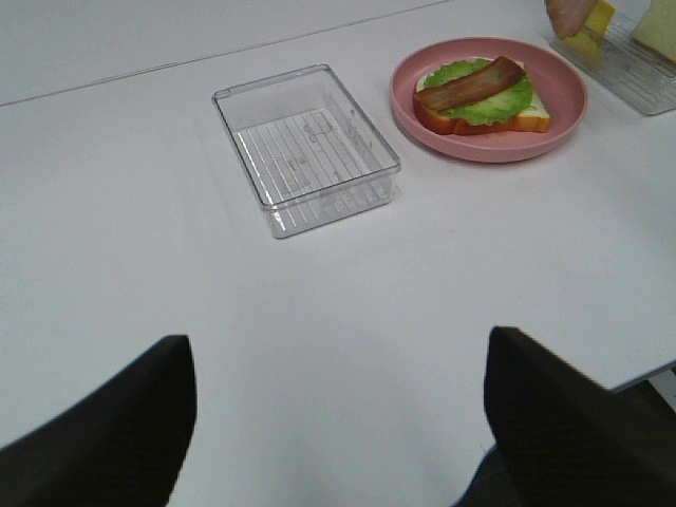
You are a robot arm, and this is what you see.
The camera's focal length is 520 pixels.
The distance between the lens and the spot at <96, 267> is 46 centimetres.
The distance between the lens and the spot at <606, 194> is 50 centimetres.
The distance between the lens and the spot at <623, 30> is 70 centimetres.
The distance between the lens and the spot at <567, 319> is 41 centimetres.
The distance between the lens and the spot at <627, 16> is 72 centimetres.
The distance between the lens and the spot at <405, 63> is 62 centimetres.
